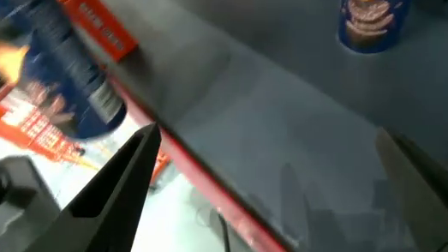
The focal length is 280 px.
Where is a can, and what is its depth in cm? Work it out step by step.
Location: (375, 17)
Opposite edges: (338, 21), (403, 21)
Size in pixels = 403 - 338 = 65 px
Actual size ≈ 6.4 cm
Distance = focal length · actual size / size in pixels = 280 · 6.4 / 65 = 27.6 cm
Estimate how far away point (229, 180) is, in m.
0.294
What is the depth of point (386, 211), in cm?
25.1
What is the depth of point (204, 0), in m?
0.445
